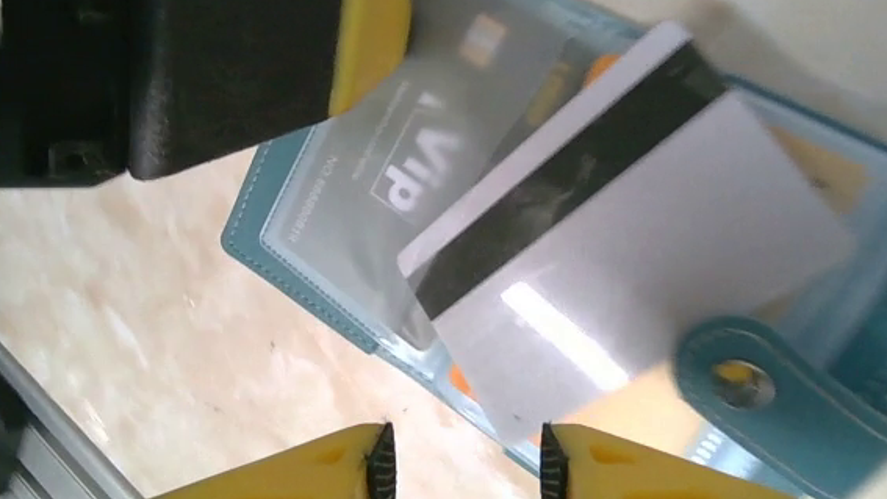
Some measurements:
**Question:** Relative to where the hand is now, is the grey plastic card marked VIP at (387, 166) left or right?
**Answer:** The grey plastic card marked VIP at (387, 166) lies to the gripper's left.

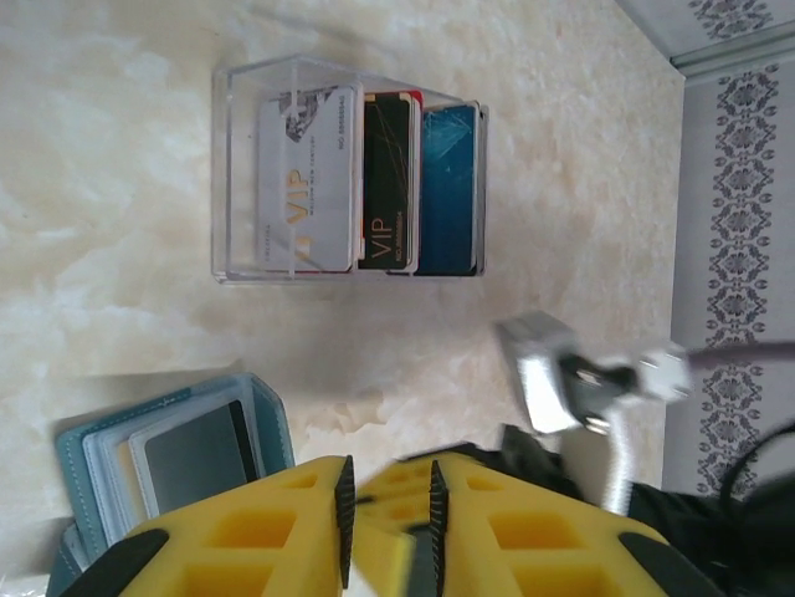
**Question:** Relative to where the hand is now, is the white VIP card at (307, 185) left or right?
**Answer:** The white VIP card at (307, 185) lies to the gripper's left.

